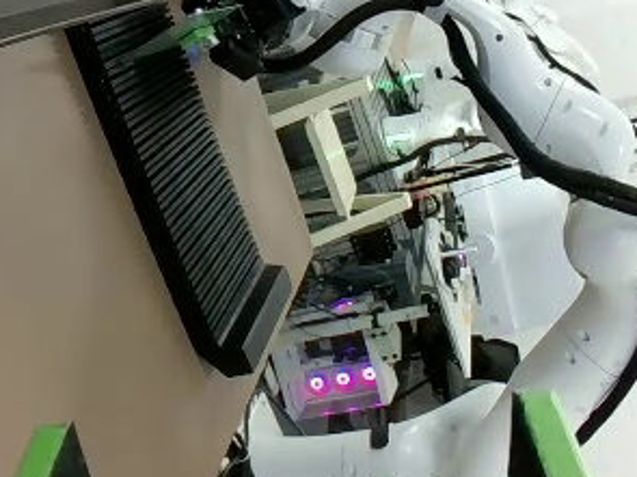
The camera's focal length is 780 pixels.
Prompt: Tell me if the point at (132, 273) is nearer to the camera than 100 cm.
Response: yes

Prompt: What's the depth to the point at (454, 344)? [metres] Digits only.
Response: 2.881

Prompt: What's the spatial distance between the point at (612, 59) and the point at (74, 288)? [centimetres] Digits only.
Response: 419.0

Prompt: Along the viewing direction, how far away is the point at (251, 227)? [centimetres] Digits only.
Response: 91.7

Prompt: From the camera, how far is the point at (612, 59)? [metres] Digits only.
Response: 4.173

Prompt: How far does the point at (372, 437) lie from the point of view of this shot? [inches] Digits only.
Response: 40.4

